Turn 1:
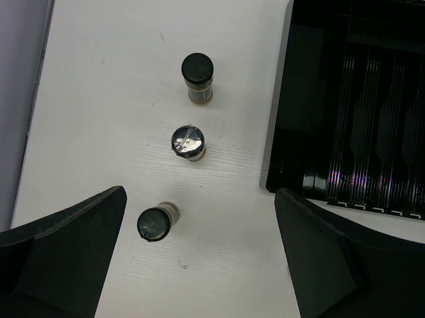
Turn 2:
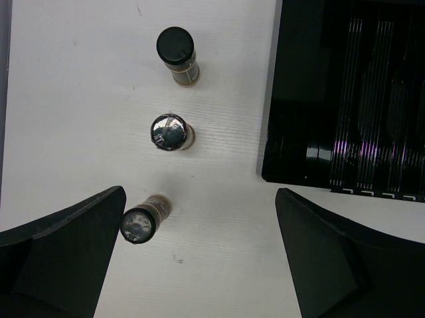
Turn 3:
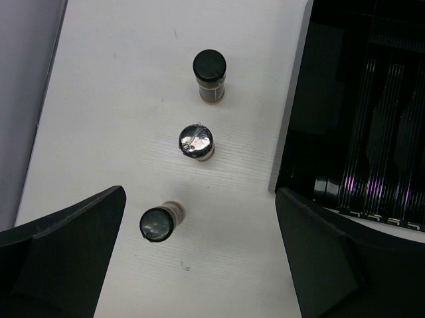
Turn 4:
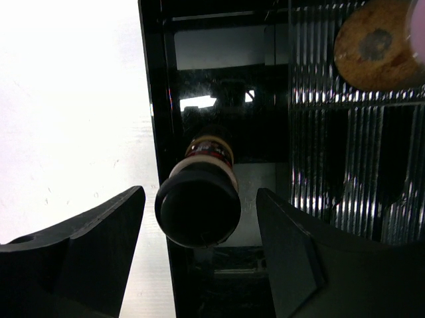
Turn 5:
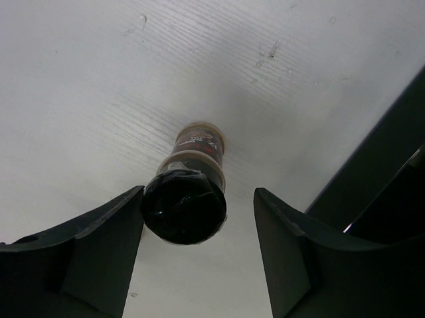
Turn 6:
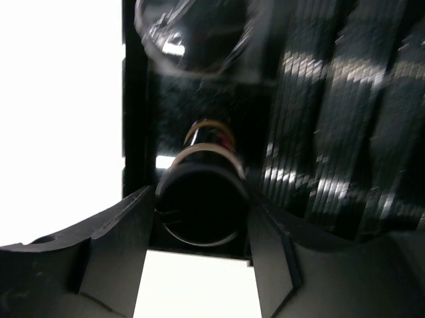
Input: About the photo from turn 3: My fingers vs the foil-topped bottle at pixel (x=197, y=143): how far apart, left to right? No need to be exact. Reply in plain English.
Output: Close to 1 cm left.
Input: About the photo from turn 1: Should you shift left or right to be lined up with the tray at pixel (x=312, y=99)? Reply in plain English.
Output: The answer is right.
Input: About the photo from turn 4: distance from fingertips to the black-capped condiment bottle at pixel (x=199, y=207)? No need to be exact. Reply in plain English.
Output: 4 cm, roughly.
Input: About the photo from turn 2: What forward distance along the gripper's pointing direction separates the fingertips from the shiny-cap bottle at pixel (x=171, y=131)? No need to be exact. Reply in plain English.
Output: Estimated 12 cm.
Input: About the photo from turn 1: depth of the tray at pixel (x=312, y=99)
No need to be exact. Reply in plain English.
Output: Around 42 cm.
